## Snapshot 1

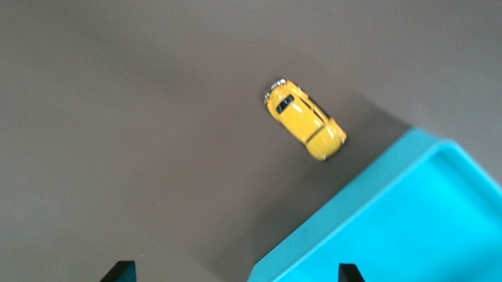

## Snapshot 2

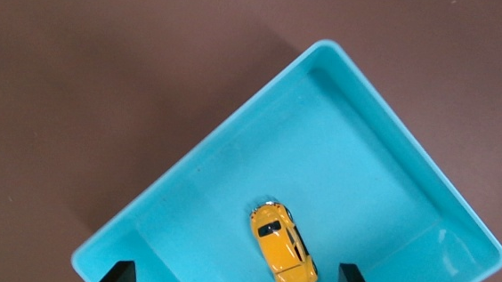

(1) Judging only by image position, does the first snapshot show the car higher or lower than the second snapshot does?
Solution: Higher.
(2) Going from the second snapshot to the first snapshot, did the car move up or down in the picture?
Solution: Up.
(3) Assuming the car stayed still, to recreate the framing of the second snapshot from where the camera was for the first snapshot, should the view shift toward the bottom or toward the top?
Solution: Toward the top.
